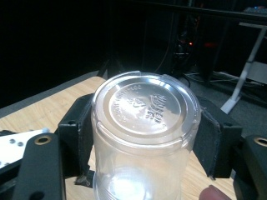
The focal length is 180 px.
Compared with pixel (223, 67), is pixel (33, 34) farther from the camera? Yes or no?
no
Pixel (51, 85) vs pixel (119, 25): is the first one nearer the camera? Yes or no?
yes
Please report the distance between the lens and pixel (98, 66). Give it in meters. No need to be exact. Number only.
1.6
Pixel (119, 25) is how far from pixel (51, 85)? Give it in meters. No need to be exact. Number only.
0.8
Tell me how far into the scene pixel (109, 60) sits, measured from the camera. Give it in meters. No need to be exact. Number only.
1.6
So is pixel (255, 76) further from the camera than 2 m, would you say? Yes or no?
no
